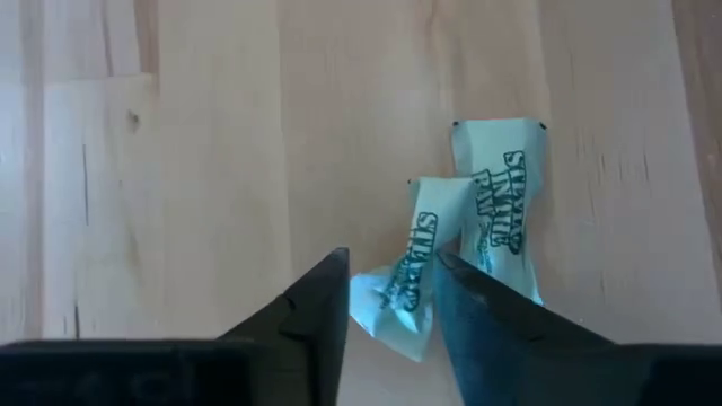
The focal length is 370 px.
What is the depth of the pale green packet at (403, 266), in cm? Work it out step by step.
Physical size ~ 5.4 cm
Edges: (379, 340), (433, 178)
Size in pixels = sqrt((433 - 379)**2 + (340 - 178)**2) = 171 px
Depth = focal length * physical size / size in pixels = 370 * 5.4 / 171 = 11.7 cm
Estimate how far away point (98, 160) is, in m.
0.129
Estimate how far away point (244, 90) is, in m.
0.129
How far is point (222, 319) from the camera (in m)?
0.122
